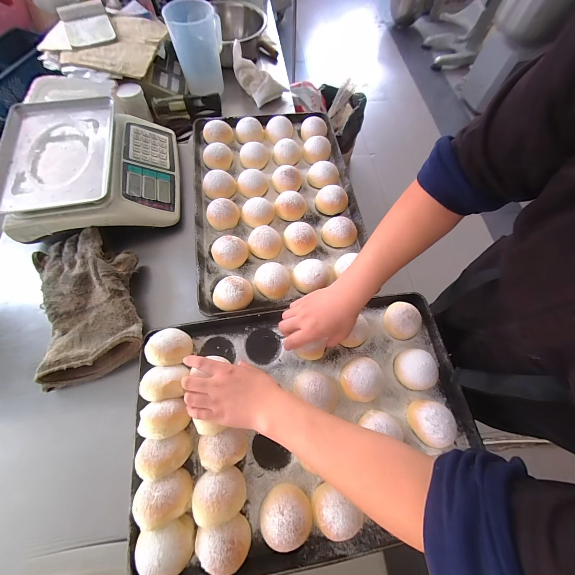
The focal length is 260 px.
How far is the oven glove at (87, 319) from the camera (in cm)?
51.9
